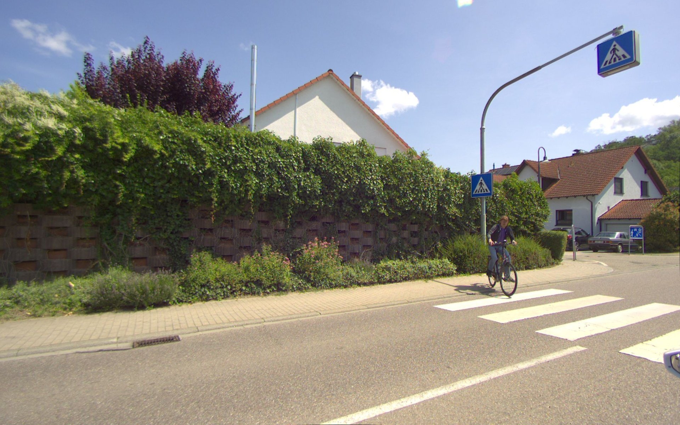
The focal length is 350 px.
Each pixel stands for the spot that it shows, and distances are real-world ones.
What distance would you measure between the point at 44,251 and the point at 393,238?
8328mm

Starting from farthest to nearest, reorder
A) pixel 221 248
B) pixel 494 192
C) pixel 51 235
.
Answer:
pixel 494 192, pixel 221 248, pixel 51 235

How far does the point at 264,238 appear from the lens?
868 centimetres

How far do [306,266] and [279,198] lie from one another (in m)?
1.73

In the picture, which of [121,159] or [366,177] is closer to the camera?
[121,159]

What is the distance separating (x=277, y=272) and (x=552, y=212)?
3042cm

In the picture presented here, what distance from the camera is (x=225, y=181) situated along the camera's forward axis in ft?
24.8

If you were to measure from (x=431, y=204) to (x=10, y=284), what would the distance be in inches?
384

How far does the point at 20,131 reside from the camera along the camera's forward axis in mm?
5604

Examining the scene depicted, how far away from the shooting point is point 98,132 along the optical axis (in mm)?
6396

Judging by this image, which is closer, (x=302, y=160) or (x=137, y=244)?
(x=137, y=244)

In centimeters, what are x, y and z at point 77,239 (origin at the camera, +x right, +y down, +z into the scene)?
(-521, 46, 684)

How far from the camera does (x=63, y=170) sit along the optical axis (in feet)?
20.2

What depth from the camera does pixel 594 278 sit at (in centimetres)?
955

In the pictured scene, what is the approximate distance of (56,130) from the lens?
5.97m

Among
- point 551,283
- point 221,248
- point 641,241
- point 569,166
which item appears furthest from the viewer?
point 569,166

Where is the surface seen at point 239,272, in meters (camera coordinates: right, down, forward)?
(-2.17, 1.17, 7.35)

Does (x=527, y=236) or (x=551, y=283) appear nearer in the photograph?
(x=551, y=283)

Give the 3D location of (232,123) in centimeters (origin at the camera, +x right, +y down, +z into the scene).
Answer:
(-250, -200, 789)

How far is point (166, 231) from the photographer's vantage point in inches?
295

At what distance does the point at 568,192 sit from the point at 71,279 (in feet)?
109

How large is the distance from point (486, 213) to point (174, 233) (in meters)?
9.76

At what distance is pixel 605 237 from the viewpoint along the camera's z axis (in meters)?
23.2
